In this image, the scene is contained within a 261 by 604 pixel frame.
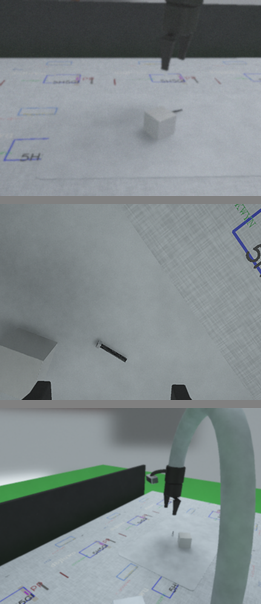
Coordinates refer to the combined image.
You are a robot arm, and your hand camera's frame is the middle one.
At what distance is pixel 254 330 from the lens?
24.5 cm

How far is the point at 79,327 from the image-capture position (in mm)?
240

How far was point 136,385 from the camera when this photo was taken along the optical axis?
0.836 ft

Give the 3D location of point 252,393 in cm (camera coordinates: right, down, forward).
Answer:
(13.6, 10.2, 26.0)

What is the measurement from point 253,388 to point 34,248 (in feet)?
0.907

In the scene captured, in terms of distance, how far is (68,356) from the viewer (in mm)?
247

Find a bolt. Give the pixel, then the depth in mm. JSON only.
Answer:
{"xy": [110, 351], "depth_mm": 240}

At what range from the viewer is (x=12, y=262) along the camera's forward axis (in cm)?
22.6

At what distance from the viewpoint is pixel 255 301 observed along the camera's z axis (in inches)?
9.39

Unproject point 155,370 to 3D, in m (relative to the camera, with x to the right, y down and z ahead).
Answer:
(0.027, 0.074, 0.251)

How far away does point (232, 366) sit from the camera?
253mm

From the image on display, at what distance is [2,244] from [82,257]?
0.079m

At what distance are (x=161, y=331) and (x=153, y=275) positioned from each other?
59mm

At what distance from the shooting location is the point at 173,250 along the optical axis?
0.227 metres
